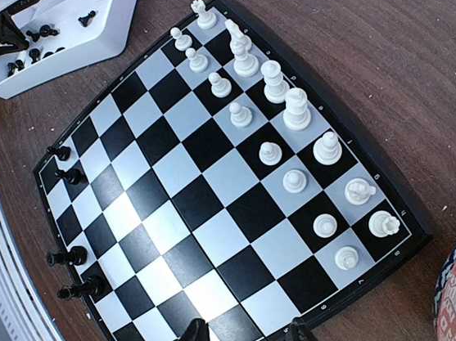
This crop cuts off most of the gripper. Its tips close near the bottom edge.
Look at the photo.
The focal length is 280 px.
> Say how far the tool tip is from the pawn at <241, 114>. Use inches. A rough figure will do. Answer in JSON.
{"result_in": 6}
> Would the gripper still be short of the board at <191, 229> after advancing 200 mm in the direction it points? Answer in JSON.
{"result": false}
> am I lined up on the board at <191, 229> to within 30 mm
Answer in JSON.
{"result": false}
